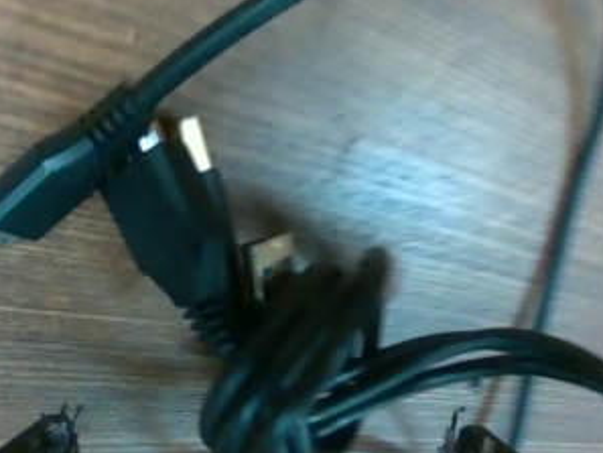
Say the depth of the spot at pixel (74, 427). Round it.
6 inches
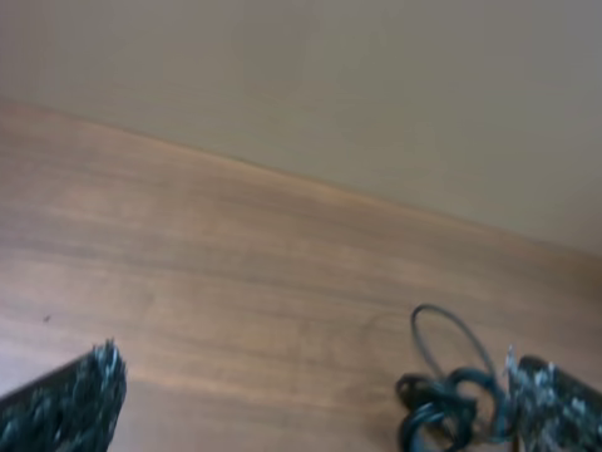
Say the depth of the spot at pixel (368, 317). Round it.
20 inches
